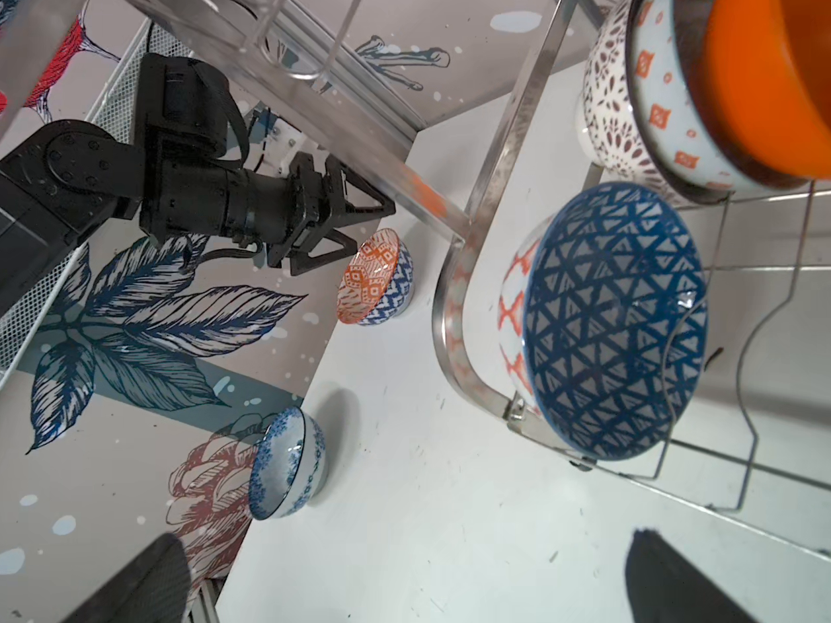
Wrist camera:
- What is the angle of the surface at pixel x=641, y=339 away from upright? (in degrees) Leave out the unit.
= 71
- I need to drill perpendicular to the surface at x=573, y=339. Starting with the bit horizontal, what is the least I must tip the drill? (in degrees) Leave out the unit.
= 23
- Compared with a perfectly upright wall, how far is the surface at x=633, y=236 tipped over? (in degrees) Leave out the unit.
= 12
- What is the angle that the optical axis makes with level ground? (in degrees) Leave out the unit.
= 33
